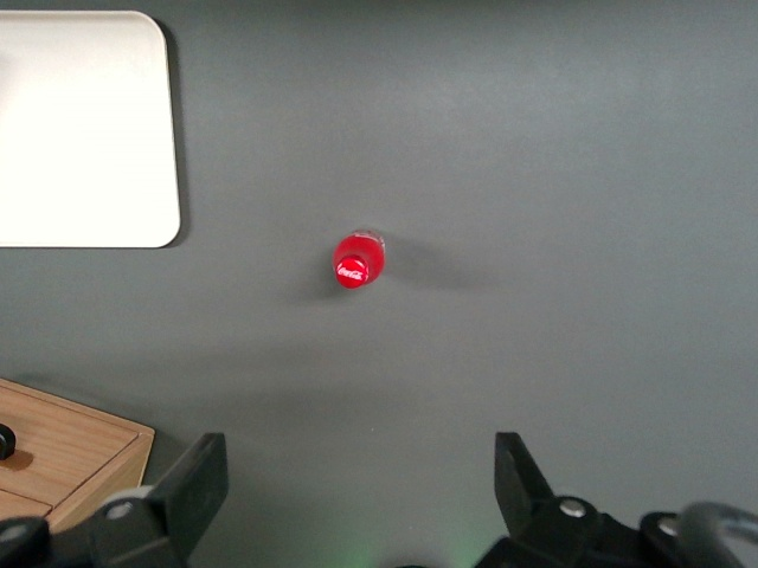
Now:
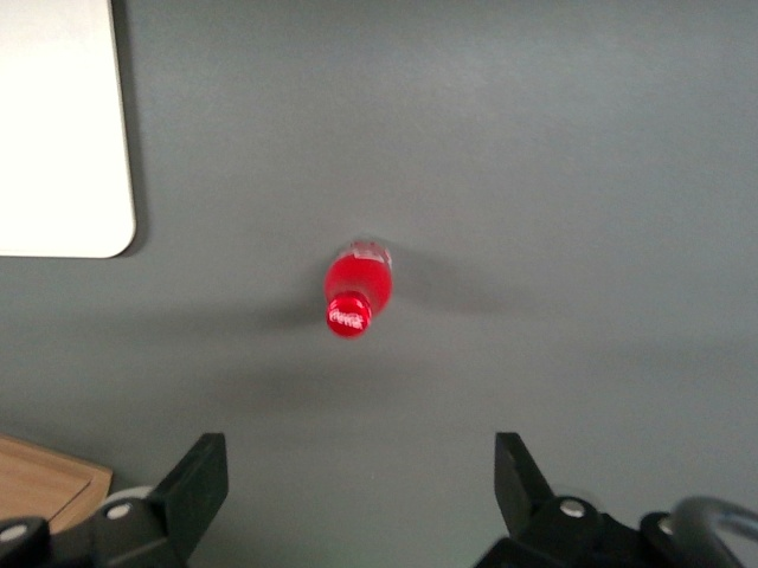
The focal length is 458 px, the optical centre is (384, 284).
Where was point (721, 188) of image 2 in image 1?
[646, 185]
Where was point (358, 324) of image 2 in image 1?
[358, 277]
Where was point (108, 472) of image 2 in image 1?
[151, 430]
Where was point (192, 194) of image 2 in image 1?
[226, 196]
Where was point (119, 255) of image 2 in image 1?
[166, 245]
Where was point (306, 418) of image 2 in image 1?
[316, 379]
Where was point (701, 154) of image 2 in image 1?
[628, 158]
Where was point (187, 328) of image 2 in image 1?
[220, 305]
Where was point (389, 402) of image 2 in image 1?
[385, 365]
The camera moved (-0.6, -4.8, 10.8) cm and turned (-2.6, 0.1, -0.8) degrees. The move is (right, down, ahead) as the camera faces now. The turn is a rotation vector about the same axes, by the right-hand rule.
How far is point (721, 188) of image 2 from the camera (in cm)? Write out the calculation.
In image 1: (646, 185)
Lens distortion: small
Corrected for the turn = (646, 185) rotated by (2.6, -0.1, 0.8) degrees = (649, 167)
Parallax in x = 649 − 721 = -72 px
Pixels from centre = 649 − 384 = 265 px
Depth = (focal length × move right − pixels from centre × move ahead) / parallax = (458 × (-0.6) − 265 × 10.8) / (-72) = (-274.8 − 2862) / (-72) = -3136.8 / (-72) = 43.6 cm
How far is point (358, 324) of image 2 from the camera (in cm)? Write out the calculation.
In image 1: (358, 277)
Lens distortion: small
Corrected for the turn = (358, 277) rotated by (2.6, -0.1, 0.8) degrees = (357, 256)
Parallax in y = 256 − 324 = -68 px
Pixels from centre = 256 − 284 = -28 px
Depth = (focal length × move down − pixels from centre × move ahead) / parallax = (458 × (-4.8) − (-28) × 10.8) / (-68) = (-2198.4 − (-302.4)) / (-68) = -1896 / (-68) = 27.9 cm
